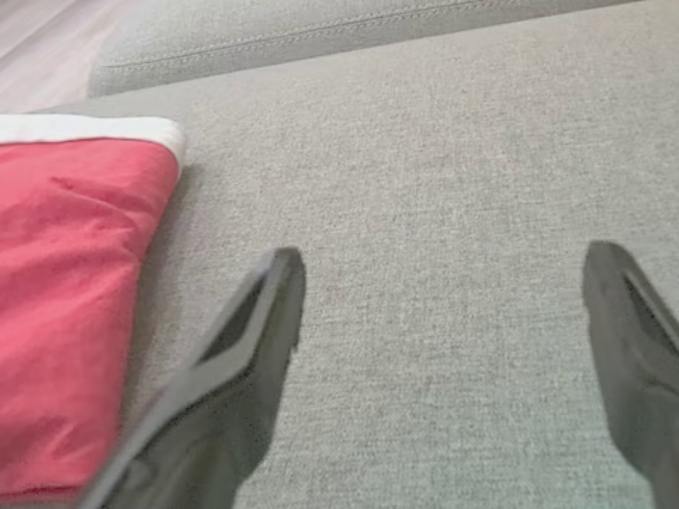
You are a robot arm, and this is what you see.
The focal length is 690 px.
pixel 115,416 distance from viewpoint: 204 millimetres.
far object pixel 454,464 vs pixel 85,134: Pixel 85,134.
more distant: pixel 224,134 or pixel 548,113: Pixel 224,134.
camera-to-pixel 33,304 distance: 220 millimetres.
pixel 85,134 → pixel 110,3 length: 2196 millimetres.
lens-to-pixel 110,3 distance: 2257 millimetres.
